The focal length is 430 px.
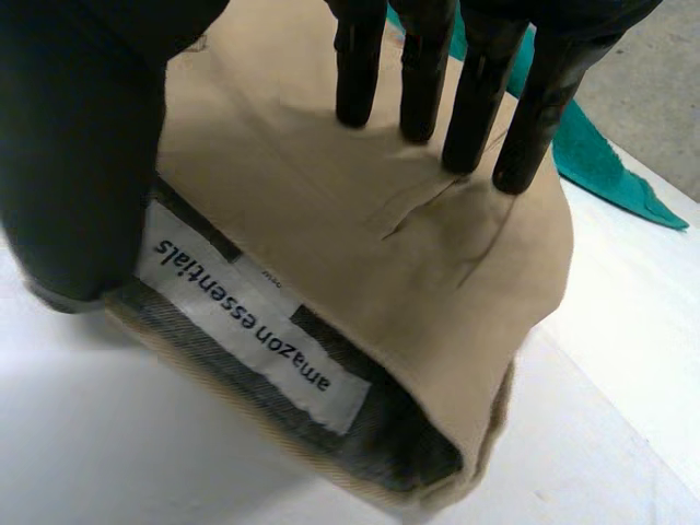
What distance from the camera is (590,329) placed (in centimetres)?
19.8

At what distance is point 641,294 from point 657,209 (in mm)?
202

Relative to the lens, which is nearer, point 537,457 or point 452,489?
point 452,489

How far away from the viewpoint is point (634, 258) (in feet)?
0.947

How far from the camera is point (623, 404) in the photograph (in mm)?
168

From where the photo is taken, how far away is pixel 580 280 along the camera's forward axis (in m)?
0.229

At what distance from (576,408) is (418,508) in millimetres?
88

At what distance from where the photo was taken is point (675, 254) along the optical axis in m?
0.332

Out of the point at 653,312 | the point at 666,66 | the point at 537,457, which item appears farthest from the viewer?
the point at 666,66

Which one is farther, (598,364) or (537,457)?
(598,364)

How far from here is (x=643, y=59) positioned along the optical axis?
601 mm

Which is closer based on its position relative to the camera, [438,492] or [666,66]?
[438,492]

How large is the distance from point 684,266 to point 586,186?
0.093m

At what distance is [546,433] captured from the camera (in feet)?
0.459

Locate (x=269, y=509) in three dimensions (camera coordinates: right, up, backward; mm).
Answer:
(-16, -52, -89)

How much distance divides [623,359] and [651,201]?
28.3cm

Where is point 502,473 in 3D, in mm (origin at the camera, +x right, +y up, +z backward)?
(45, -62, -123)

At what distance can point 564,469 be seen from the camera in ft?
0.434

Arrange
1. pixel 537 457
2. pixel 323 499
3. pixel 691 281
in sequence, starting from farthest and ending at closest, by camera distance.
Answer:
pixel 691 281 > pixel 537 457 > pixel 323 499

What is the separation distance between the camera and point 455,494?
10.2 cm

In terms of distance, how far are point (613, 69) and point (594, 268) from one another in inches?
21.22

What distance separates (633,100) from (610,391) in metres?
0.610

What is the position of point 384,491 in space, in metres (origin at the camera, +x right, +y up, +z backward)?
(0.009, -0.052, -0.096)
